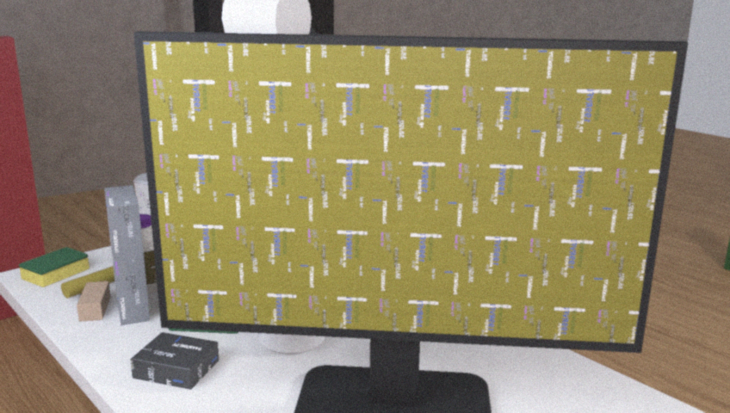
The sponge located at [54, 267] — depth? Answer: 113.1 cm
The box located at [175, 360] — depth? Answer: 86.9 cm
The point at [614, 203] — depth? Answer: 71.0 cm
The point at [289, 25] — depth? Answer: 79.5 cm
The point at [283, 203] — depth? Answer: 74.1 cm
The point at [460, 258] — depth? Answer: 74.3 cm
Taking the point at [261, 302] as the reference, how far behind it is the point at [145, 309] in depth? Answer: 23.4 cm
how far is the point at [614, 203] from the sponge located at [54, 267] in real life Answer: 84.7 cm
